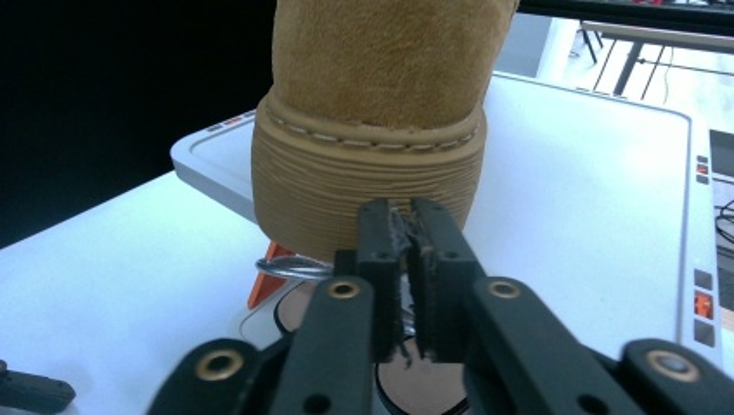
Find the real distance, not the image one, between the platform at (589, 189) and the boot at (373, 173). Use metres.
I get 0.126 m.

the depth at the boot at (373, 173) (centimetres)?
Depth: 9.9 cm.

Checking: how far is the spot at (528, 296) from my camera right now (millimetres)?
The camera is 67 mm from the spot at (528, 296).

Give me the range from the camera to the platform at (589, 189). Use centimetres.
Looks like 17.3 cm.

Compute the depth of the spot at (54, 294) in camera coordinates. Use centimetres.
33.4 cm from the camera.

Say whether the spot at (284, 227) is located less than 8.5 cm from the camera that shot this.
no

